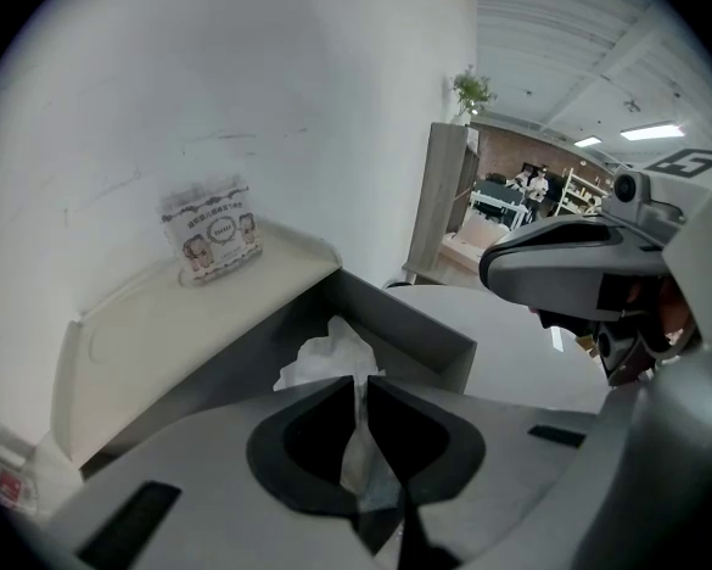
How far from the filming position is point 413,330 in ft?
0.435

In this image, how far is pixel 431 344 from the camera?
12.8 centimetres

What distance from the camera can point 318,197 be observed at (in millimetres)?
292

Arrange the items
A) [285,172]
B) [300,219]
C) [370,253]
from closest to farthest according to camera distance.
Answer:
[285,172] → [300,219] → [370,253]

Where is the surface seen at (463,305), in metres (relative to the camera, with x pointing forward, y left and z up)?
(0.218, -0.139, -0.026)

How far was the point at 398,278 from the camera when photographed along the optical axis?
33.66 inches

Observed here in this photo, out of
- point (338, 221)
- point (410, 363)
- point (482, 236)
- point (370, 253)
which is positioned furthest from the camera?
point (482, 236)

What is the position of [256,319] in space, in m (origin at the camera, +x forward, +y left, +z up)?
(0.101, 0.059, -0.020)

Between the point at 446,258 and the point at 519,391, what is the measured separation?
0.870m

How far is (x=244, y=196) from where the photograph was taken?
12.1cm

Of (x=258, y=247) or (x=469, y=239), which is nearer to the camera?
(x=258, y=247)

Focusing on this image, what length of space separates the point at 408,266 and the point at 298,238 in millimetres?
755

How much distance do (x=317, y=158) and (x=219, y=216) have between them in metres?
0.211

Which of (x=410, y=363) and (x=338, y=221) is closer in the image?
(x=410, y=363)

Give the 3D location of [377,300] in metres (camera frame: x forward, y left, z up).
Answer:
(0.139, -0.017, -0.012)

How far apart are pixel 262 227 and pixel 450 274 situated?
33.24 inches

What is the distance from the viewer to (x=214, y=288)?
117 mm

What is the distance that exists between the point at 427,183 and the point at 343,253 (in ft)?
1.578

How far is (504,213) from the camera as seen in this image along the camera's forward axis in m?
2.556

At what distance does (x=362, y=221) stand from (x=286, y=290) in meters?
0.351

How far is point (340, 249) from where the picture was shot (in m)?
0.400

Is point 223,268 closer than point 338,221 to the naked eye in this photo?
Yes

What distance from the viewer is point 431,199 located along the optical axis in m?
0.648
